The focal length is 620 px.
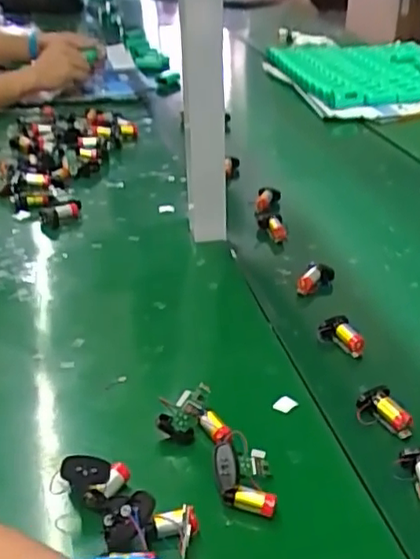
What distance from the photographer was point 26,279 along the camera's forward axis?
27.50 inches

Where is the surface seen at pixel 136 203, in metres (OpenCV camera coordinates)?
(-0.102, -0.106, 0.896)

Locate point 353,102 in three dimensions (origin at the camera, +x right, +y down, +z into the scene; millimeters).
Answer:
(305, -374, 1332)

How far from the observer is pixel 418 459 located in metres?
0.460

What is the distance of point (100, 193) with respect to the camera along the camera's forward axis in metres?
0.912

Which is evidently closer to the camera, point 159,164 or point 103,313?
point 103,313

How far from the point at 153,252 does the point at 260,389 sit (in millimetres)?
277

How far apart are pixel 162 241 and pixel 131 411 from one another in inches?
12.08

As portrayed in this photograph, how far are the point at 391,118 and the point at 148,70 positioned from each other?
27.65 inches

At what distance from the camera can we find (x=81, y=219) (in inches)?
32.81

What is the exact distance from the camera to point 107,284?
0.698 metres

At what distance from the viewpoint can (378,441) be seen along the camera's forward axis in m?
0.502

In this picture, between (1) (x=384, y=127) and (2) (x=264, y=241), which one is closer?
(2) (x=264, y=241)

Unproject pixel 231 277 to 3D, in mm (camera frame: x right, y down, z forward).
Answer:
(26, -2, 726)

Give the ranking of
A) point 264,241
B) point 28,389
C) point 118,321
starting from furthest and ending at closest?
1. point 264,241
2. point 118,321
3. point 28,389

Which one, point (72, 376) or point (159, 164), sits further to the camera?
point (159, 164)

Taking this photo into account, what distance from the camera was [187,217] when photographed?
33.21 inches

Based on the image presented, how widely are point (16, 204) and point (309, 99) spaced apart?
760mm

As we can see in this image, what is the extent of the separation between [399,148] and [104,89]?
27.08 inches

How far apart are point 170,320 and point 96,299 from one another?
0.284 ft

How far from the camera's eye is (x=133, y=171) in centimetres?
97.3

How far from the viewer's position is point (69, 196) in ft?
2.865

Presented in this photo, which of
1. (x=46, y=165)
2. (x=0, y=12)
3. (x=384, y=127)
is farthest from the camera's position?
(x=0, y=12)
